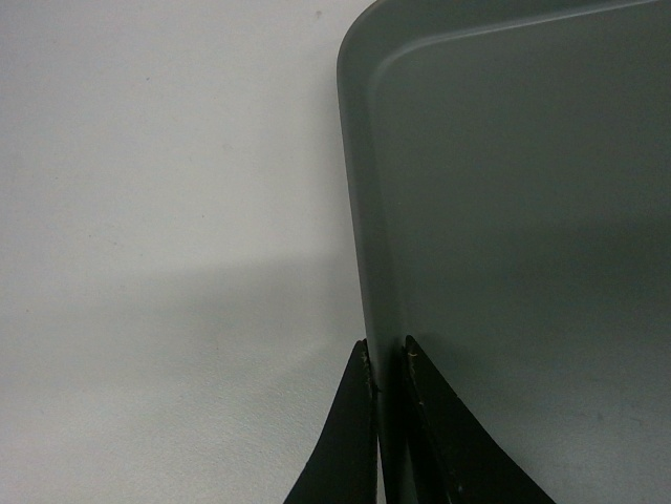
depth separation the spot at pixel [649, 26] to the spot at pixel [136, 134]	1.1 inches
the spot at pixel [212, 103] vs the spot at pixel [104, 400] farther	The spot at pixel [212, 103]
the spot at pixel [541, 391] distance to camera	3.8 inches
